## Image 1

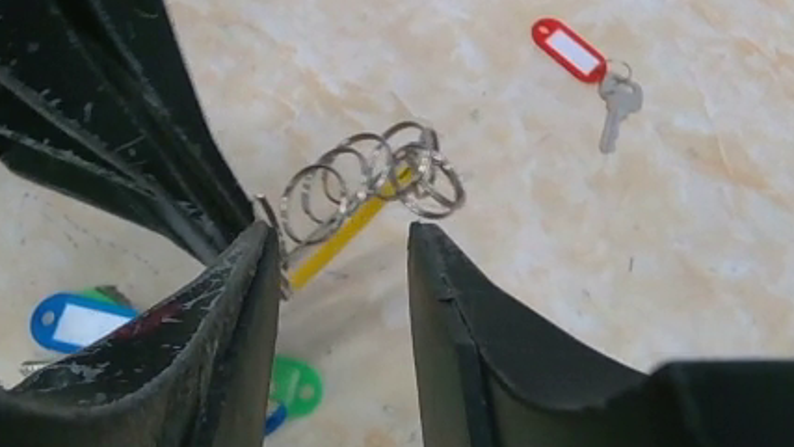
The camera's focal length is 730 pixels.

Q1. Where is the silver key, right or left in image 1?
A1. right

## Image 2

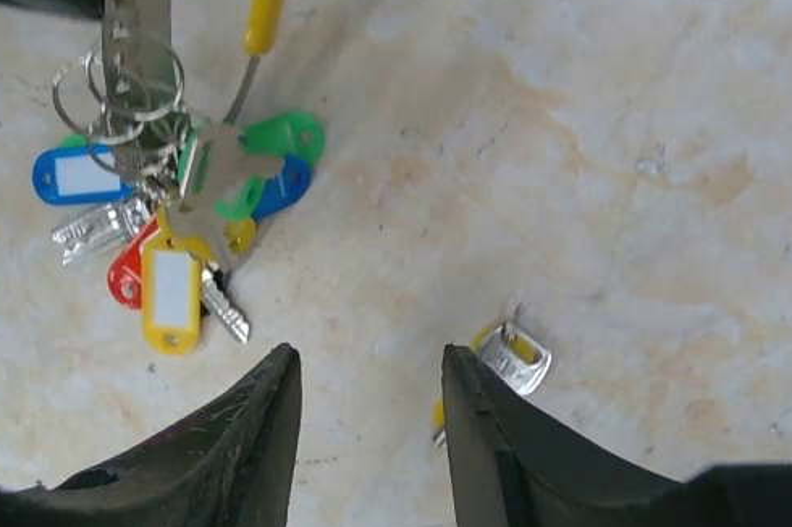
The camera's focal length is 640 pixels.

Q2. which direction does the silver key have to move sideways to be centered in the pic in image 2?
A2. right

